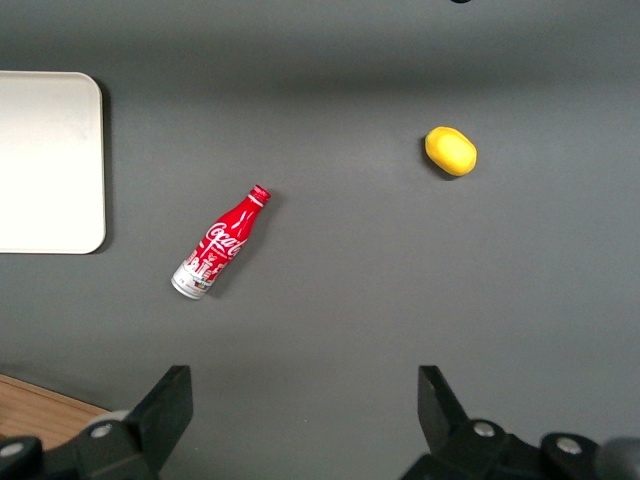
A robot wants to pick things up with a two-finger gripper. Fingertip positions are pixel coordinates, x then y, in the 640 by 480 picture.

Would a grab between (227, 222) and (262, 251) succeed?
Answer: No

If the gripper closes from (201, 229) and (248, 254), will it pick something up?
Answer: Yes

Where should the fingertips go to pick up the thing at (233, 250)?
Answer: [[206, 226], [243, 256]]

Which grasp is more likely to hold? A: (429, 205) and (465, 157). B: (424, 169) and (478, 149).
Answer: B

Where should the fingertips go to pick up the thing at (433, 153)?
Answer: [[431, 171], [464, 133]]

